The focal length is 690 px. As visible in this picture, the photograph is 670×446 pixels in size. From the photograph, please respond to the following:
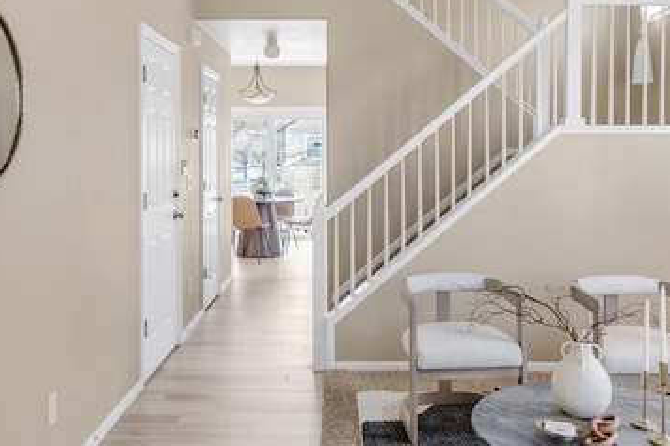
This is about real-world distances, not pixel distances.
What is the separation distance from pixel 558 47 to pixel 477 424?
13.8ft

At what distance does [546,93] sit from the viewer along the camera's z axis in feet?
15.0

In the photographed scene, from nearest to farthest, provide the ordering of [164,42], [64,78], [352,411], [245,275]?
1. [64,78]
2. [352,411]
3. [164,42]
4. [245,275]

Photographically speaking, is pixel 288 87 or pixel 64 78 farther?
pixel 288 87

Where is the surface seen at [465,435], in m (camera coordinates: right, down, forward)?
(0.66, 1.06, 3.45)

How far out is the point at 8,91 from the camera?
8.29 feet

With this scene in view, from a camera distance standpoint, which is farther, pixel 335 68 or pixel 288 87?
pixel 288 87

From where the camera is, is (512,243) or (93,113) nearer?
(93,113)

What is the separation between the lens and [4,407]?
2.59 metres

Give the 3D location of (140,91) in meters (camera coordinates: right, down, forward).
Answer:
(-1.17, -0.80, 4.18)

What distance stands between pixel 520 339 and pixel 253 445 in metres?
1.42

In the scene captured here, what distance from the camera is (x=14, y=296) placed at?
2.67m

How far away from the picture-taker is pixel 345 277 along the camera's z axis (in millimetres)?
5915

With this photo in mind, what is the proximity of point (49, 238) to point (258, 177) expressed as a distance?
28.0 feet

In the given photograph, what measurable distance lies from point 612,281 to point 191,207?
3.47 meters

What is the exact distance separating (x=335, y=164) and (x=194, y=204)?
129 cm

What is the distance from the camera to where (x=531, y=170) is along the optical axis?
4350mm

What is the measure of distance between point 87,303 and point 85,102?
0.97m

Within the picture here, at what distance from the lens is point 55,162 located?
9.87 feet

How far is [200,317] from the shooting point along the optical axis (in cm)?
610

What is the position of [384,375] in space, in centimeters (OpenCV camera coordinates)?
(33, 97, 445)

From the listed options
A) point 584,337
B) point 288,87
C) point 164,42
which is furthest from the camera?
point 288,87

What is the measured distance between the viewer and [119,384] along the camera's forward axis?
3902mm
